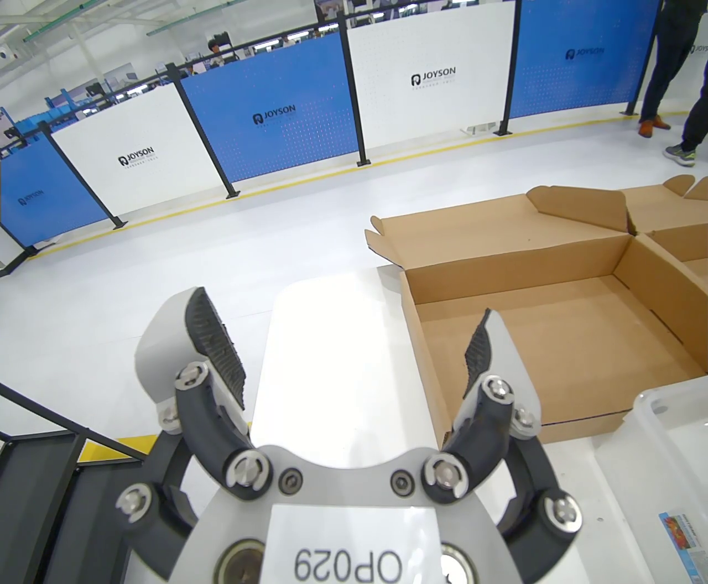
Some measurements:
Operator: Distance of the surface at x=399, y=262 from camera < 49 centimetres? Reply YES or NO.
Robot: YES.
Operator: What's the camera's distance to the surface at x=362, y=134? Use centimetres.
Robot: It's 253.8 centimetres away.
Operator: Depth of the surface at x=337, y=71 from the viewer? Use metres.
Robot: The surface at x=337, y=71 sits about 2.166 metres away.
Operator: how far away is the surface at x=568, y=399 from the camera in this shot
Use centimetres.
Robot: 26.5 centimetres or so.
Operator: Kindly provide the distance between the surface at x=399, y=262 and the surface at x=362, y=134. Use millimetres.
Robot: The distance is about 2651 millimetres.
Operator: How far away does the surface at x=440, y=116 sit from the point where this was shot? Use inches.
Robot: I'd say 96.8 inches.
